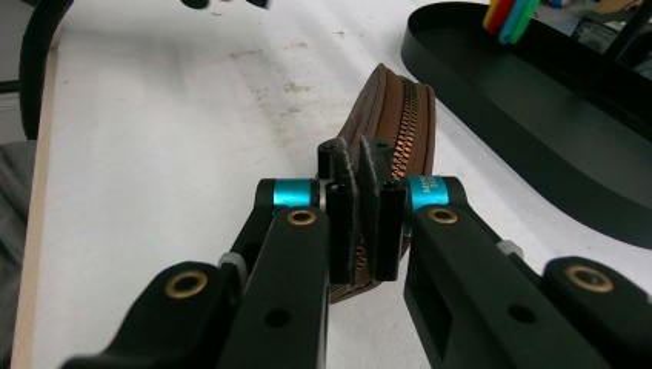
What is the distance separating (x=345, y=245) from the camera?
0.295 ft

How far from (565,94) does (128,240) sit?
1.202 ft

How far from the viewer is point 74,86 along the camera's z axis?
0.853 ft

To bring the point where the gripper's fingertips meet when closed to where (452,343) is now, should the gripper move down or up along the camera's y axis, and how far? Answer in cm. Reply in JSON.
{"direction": "down", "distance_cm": 2.3}

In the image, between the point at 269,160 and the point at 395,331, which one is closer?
the point at 395,331

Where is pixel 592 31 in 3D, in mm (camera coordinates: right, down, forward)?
(1116, -638, 1387)

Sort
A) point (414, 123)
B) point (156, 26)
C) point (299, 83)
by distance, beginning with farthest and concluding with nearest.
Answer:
point (156, 26)
point (299, 83)
point (414, 123)

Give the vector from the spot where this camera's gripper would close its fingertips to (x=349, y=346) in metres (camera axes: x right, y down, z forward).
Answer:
(0.002, 0.066, 0.036)

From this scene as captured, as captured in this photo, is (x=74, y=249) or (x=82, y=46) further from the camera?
(x=82, y=46)

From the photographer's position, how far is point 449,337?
0.203 feet

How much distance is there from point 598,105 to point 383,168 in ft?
1.01

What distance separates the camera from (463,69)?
0.32 meters

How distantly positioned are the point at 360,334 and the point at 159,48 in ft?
0.98

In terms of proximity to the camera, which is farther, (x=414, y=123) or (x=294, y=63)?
(x=294, y=63)

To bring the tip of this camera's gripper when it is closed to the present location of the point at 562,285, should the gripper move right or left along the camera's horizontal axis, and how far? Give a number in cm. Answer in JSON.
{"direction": "right", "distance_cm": 3.1}

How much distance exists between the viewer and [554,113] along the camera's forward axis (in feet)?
0.93

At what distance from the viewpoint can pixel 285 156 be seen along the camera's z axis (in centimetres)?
22.5

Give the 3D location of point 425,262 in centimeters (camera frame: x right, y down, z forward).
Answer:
(2.1, 1.7, 7.2)

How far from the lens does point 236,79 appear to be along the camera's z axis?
281mm

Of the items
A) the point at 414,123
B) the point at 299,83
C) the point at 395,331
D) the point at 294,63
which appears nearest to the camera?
the point at 414,123

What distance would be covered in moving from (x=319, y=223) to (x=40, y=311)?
156mm

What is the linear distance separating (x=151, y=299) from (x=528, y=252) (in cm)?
19.7

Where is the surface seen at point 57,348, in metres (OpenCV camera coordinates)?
(-0.113, 0.069, 0.140)

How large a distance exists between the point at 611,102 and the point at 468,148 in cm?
16.5

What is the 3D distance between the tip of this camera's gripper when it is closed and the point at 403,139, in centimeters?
3.4

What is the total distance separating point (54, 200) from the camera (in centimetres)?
18.9

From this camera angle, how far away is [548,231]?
20.0 centimetres
